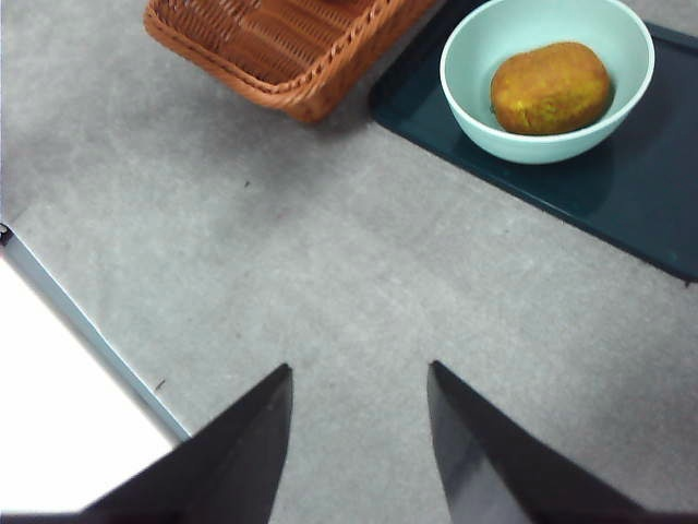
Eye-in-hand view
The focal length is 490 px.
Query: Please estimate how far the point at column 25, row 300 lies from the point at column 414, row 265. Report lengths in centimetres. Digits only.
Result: 30.7
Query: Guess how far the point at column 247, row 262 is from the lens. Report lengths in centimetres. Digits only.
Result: 35.6
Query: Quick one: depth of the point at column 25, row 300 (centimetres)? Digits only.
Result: 38.8
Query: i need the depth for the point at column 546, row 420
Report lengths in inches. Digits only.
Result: 10.6
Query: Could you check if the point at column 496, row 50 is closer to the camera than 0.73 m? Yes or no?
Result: yes
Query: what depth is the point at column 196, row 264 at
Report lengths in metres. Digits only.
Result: 0.366
